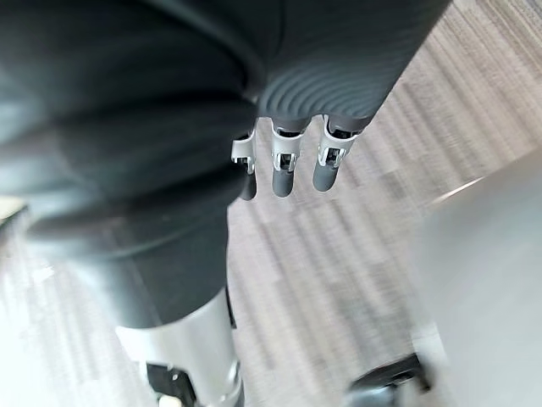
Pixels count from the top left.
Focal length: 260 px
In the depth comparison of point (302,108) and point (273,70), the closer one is point (273,70).
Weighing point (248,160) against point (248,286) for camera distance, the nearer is point (248,160).
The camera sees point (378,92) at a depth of 9 cm.
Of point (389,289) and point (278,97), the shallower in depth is point (278,97).
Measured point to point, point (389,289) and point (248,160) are 54 cm apart.
